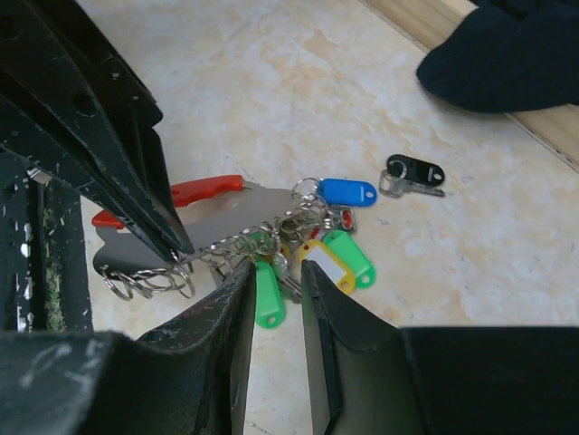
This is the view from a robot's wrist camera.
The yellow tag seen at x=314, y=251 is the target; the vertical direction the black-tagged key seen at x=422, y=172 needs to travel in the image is down.
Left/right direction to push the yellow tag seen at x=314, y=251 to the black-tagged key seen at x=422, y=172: right.
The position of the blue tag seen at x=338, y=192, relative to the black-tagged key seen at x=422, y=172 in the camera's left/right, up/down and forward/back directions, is 7.0 cm to the left, 1.7 cm down and 0.9 cm back.
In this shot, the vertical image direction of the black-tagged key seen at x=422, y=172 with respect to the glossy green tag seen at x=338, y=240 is up.
